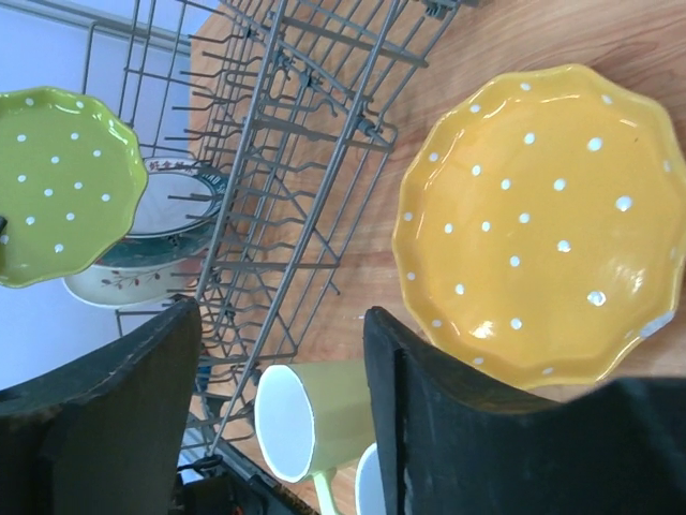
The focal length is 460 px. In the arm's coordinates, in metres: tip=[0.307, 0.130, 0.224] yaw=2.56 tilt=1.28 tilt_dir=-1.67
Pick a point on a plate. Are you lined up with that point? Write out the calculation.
Plate: at (551, 204)
Where the gripper would land if lowered vertically: (588, 312)
Error right in the picture ≈ -0.015 m
Error up in the picture ≈ 0.064 m
Picture right, in the arm's axes = (cos(yaw), sin(yaw)) = (cos(2.56), sin(2.56)) = (-0.836, 0.549)
Picture up, in the arm's axes = (-sin(yaw), cos(yaw)) = (-0.549, -0.836)
Move = error right · picture right + error up · picture up = -0.015 · (-0.836, 0.549) + 0.064 · (-0.549, -0.836) = (-0.023, -0.062) m
New position = tip + move = (0.307, 0.130) + (-0.023, -0.062) = (0.284, 0.068) m
Length of the move = √((-0.023)² + (-0.062)²) = 0.066 m
Lined up (within 0.02 m)? 0.066 ≥ 0.02, so no
